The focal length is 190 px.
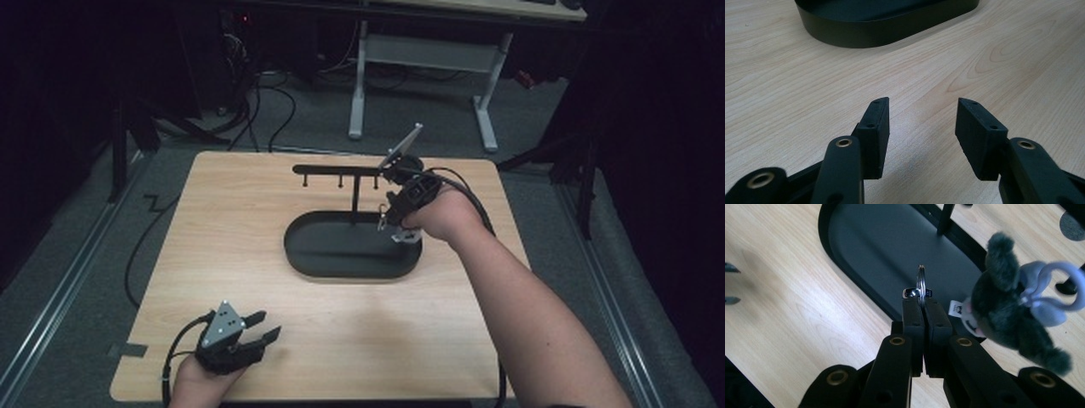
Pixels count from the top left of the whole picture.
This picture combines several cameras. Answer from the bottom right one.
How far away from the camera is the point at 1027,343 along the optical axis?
0.124 metres

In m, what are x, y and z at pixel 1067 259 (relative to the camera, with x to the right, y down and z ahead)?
(0.239, -0.069, 0.269)

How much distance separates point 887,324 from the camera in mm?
279

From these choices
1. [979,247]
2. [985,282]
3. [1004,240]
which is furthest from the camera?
[979,247]

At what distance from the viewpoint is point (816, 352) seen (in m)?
0.284

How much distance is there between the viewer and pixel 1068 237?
27.0 centimetres

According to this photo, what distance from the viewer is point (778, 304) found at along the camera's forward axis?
290mm

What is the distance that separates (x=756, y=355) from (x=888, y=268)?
249 millimetres

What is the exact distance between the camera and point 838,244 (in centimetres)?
28.5

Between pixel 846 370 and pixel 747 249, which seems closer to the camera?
pixel 846 370

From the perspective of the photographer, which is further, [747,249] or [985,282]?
[747,249]

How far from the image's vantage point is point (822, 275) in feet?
0.941

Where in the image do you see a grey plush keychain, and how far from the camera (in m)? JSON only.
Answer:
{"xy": [1007, 309], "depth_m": 0.134}

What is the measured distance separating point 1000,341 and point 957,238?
178 millimetres

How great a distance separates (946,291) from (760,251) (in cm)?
30.3

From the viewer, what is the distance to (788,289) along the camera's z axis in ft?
0.951

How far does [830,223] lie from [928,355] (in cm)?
28.0

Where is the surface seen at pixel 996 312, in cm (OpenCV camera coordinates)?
(6.9, 0.5, 13.8)
